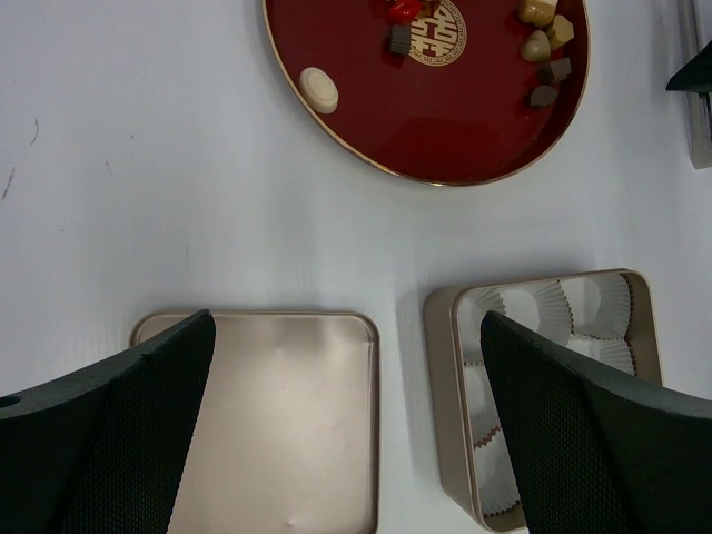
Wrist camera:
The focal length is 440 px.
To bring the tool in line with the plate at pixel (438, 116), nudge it right.
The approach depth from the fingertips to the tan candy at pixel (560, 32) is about 34.5cm.
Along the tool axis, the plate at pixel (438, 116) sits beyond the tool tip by 26.7cm.
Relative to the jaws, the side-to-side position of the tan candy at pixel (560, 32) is 19.6cm right.
